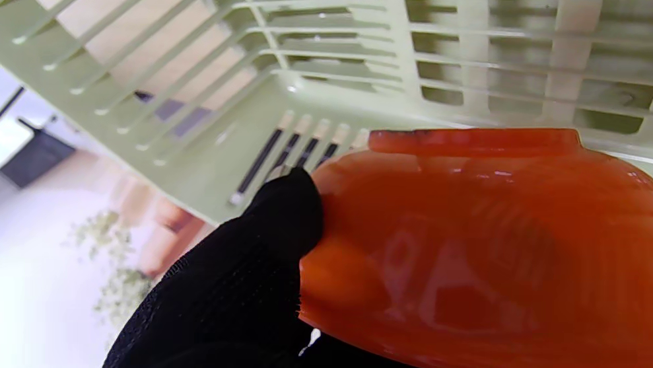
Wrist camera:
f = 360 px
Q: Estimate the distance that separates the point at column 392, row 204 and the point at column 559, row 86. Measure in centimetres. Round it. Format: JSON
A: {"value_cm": 15}
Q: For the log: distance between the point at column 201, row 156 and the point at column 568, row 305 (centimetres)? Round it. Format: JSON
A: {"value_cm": 30}
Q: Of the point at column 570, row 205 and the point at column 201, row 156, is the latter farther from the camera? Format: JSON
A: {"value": true}
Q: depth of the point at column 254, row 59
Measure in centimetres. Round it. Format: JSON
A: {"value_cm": 31}
